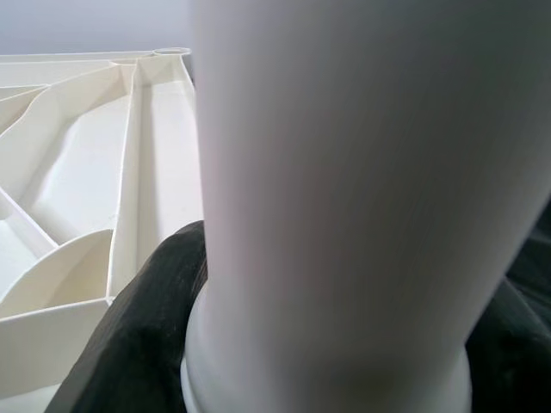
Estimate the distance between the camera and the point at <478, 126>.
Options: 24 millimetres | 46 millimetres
46 millimetres
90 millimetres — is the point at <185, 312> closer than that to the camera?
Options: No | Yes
Yes
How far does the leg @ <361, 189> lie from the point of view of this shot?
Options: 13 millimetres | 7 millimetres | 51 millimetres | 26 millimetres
51 millimetres
